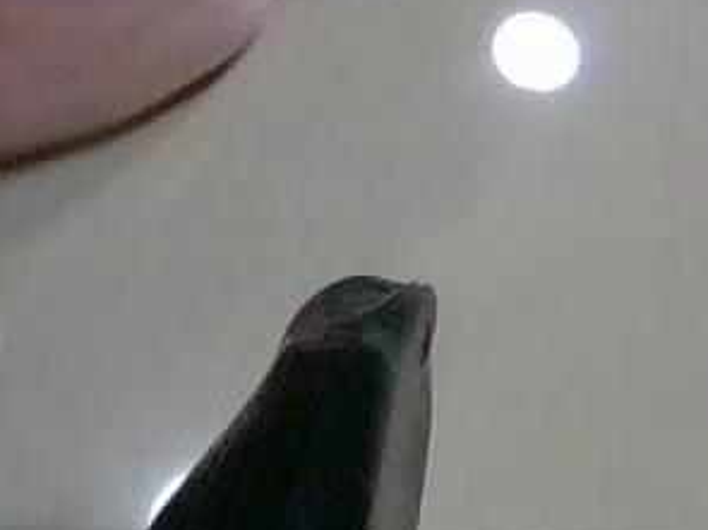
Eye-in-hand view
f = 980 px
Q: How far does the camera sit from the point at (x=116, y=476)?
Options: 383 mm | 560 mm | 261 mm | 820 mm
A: 560 mm
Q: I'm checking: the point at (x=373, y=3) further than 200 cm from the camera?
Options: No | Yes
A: No
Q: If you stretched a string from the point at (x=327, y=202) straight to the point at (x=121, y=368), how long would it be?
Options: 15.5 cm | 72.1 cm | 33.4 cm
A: 15.5 cm
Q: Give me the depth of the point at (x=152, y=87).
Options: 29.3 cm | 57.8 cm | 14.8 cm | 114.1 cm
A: 57.8 cm
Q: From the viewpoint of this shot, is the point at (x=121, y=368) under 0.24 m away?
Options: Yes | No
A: No
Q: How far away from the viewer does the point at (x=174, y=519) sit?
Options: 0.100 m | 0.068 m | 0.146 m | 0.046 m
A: 0.068 m
